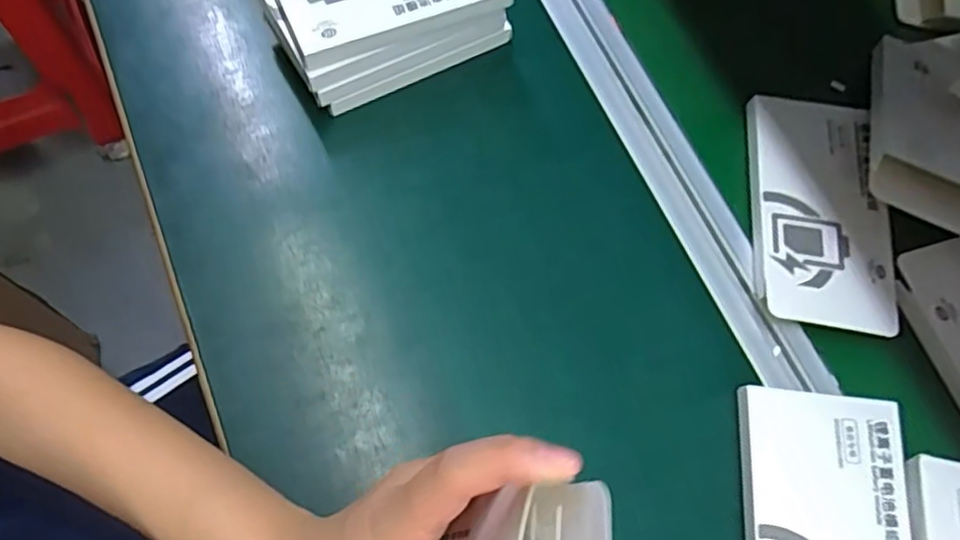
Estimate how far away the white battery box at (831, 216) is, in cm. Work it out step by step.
Edges: (811, 102), (833, 329)
Actual size ≈ 14.1 cm
Size in the image = √((833 - 811)² + (329 - 102)²) = 228 px
Focal length ≈ 620 px
Depth = focal length · actual size / size in the image = 620 · 14.1 / 228 = 38.3 cm
